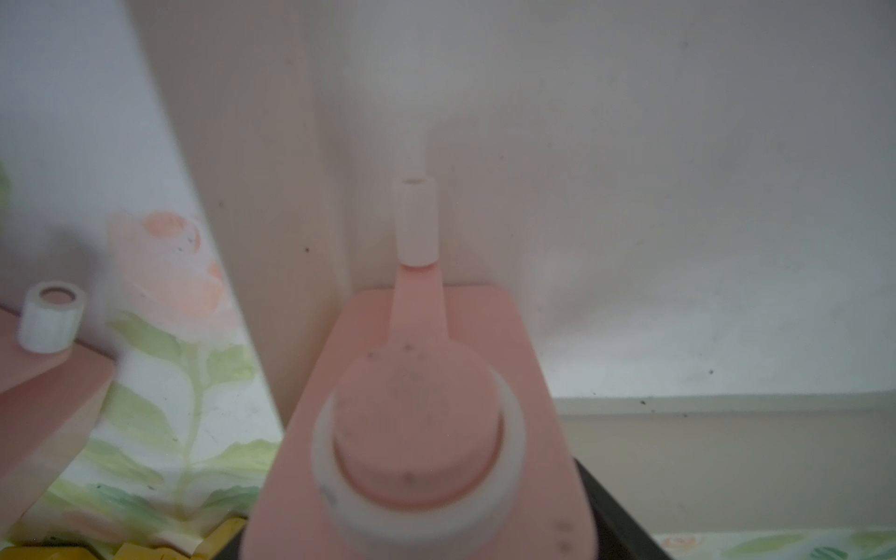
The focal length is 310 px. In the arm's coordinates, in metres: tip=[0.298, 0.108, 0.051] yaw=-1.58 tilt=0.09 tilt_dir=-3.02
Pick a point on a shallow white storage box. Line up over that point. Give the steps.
Shallow white storage box: pixel (728, 405)
Where the gripper would land: (441, 371)
Error right in the image ≈ 0.131 m
Error up in the image ≈ -0.023 m
Image right, in the arm's axes = (cos(yaw), sin(yaw)) = (cos(-1.58), sin(-1.58)) = (-0.009, -1.000)
Image up, in the arm's axes = (-sin(yaw), cos(yaw)) = (1.000, -0.009)
Move = error right × image right + error up × image up = 0.131 × (-0.009, -1.000) + (-0.023) × (1.000, -0.009) = (-0.024, -0.131) m
Goal = tip + move = (0.298, 0.108) + (-0.024, -0.131) = (0.274, -0.023) m
Length of the move = √((-0.024)² + (-0.131)²) = 0.133 m
Lined up before moving (within 0.02 m)? 0.133 ≥ 0.02, so no
